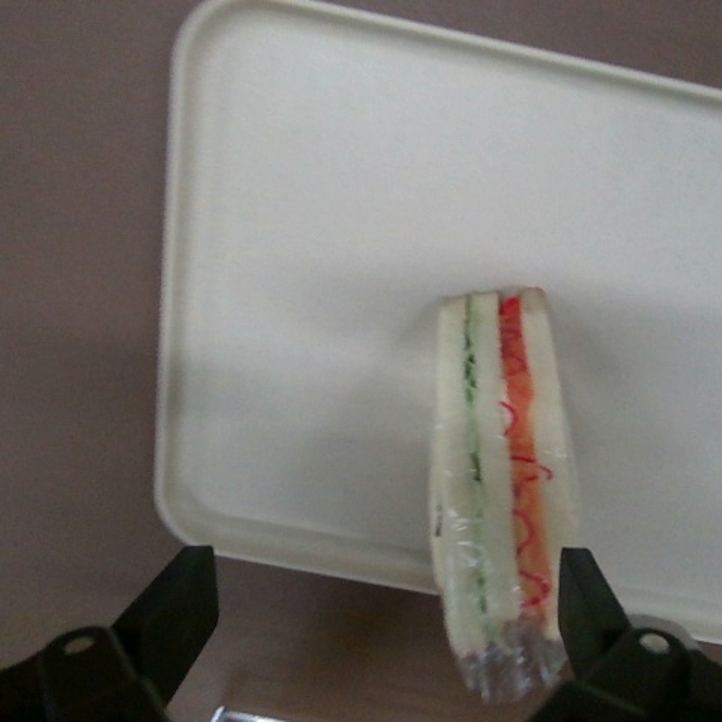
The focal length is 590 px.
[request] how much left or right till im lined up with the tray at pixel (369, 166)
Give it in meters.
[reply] Relative to the jaws, the side-to-side position of the tray at pixel (369, 166) is 0.016 meters to the left.
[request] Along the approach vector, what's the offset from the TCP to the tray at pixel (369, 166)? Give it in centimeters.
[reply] Counting only the direction the gripper points, the tray at pixel (369, 166) is ahead of the jaw tips by 11.3 centimeters.
